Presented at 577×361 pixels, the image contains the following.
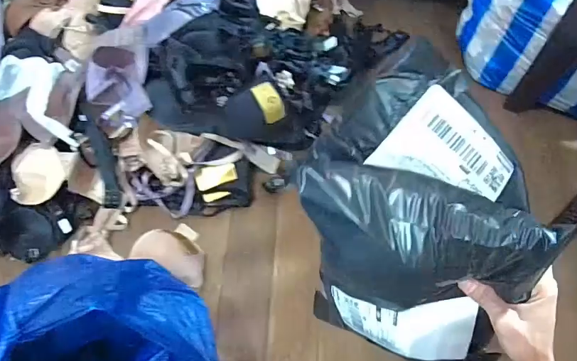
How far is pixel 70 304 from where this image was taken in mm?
440

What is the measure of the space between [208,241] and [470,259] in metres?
0.54

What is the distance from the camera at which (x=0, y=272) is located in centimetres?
70.4

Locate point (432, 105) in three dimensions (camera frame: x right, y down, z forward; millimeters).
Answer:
(108, -60, 317)

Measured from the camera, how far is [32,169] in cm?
73.5

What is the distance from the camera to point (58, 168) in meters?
0.73

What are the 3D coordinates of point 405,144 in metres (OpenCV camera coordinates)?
(0.092, -0.030, 0.336)

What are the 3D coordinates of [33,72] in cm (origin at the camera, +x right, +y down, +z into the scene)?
(-47.0, -22.6, 70.8)

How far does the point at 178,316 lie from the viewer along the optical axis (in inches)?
20.82

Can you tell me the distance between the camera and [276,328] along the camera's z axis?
2.155 ft

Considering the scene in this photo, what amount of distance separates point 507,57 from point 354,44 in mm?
358

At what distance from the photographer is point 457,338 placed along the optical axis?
410 millimetres

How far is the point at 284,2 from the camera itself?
93.7 centimetres

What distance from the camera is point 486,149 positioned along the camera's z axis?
1.048 feet
